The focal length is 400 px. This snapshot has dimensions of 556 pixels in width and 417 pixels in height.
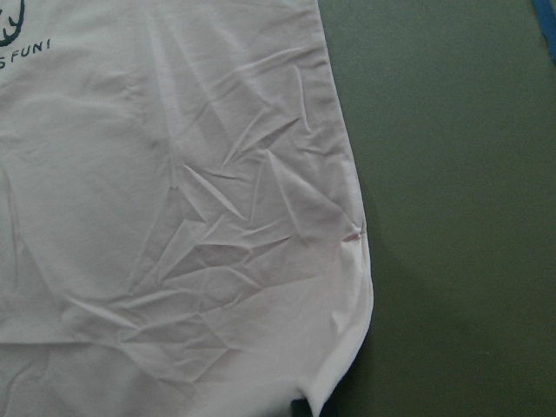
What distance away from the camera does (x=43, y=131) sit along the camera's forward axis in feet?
0.927

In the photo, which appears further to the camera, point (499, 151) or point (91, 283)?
point (91, 283)

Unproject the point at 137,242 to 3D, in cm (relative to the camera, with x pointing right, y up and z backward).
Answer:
(-9.3, -2.3, -26.3)

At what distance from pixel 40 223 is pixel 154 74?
12.9 cm

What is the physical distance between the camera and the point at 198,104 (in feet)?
0.869

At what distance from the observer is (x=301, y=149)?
0.822ft

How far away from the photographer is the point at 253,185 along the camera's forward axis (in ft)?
0.833

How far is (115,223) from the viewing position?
26.7cm

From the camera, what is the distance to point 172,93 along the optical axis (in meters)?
0.269

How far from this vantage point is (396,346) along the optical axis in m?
0.231

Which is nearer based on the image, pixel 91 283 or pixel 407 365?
pixel 407 365

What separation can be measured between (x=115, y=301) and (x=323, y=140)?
17.0 centimetres

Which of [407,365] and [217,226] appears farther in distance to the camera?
[217,226]

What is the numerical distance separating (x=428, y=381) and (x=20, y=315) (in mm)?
265

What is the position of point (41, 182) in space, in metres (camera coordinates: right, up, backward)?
(-0.166, 0.017, -0.279)

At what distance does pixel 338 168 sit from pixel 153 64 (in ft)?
0.475

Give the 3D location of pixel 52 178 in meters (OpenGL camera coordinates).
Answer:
(-0.157, 0.020, -0.278)

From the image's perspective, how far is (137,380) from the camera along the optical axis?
255 mm

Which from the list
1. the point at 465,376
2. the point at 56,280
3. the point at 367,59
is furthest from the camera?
the point at 56,280

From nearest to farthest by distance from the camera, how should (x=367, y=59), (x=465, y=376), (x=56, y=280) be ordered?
(x=465, y=376)
(x=367, y=59)
(x=56, y=280)

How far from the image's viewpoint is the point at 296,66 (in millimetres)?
256

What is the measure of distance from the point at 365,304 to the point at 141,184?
0.162m
